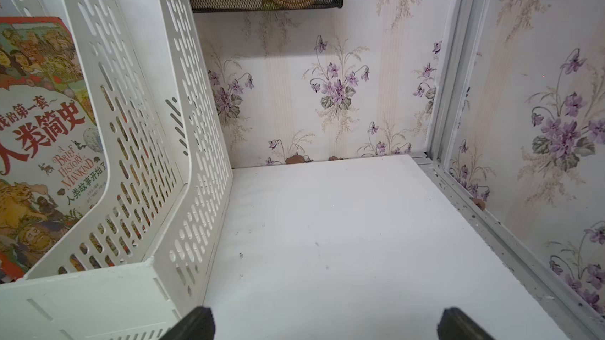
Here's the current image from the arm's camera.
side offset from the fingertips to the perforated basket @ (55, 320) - left by 8.0 in
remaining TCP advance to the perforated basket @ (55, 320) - 2.1 in
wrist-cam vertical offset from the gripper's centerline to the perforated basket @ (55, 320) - down by 3.1 in
